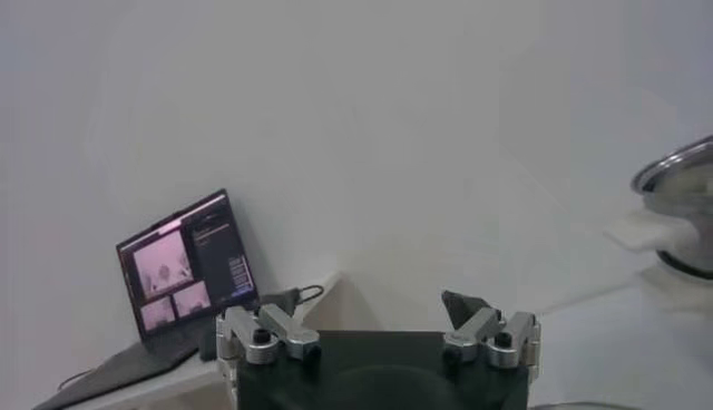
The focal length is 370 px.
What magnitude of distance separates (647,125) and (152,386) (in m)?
0.830

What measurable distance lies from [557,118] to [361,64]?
35.5 cm

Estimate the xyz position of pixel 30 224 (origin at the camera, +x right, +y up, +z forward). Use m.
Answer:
(-0.918, -0.050, 1.016)

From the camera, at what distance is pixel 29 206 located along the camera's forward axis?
1006 mm

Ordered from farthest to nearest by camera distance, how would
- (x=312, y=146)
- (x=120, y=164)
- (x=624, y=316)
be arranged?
(x=120, y=164) > (x=312, y=146) > (x=624, y=316)

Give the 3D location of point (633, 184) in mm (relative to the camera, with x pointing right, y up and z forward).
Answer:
(281, 23, 371)

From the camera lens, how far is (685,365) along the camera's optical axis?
0.406 m

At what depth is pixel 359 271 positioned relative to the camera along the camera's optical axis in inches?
29.26

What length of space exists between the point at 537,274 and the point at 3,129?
54.09 inches

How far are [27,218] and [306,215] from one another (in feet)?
2.822

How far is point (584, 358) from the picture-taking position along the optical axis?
489 millimetres

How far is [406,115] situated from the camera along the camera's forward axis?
67.3cm

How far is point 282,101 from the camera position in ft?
2.441

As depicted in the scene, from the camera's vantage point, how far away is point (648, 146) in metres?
0.566

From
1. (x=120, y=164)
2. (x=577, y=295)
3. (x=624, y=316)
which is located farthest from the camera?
(x=120, y=164)

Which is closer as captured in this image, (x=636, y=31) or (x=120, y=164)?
(x=636, y=31)

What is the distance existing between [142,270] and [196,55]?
0.524 metres

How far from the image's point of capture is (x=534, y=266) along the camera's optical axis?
64.2cm

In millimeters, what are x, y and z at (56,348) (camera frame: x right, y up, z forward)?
(-877, -410, 1052)

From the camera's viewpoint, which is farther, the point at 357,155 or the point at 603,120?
the point at 357,155

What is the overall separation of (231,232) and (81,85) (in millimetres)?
552

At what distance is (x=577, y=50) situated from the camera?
576 mm

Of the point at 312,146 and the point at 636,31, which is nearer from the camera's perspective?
the point at 636,31
